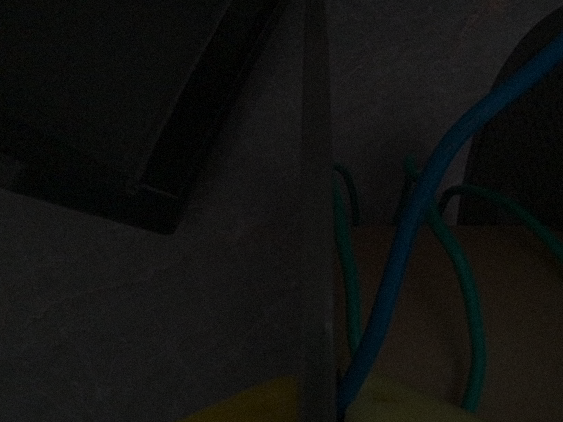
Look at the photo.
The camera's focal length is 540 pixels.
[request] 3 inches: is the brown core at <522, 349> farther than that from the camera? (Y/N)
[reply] Y
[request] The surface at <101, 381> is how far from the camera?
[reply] The surface at <101, 381> sits about 9.6 inches away.
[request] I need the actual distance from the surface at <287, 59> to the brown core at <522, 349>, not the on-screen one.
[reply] It's about 6.5 inches.
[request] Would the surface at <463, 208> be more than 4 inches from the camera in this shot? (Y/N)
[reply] Y
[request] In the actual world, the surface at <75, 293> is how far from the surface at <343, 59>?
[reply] It's about 6.2 inches.
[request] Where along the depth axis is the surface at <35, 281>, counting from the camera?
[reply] I'd say 9.6 inches.
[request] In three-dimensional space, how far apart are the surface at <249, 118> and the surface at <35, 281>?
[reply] The distance is about 4.6 inches.
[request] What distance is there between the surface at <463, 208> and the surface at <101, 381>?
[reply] ~6.8 inches
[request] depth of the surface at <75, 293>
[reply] Approximately 9.6 inches.
